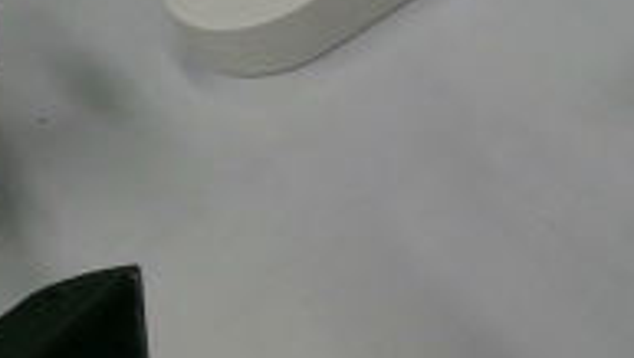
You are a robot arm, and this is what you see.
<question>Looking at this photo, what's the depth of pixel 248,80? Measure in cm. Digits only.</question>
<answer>35.3</answer>
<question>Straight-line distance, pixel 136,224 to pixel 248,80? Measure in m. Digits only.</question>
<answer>0.088</answer>
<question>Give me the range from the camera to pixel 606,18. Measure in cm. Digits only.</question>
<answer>30.1</answer>
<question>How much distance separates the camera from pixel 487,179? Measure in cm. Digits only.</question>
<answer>26.9</answer>
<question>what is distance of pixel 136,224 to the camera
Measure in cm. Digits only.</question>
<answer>31.7</answer>
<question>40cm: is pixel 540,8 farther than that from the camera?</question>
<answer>Nope.</answer>
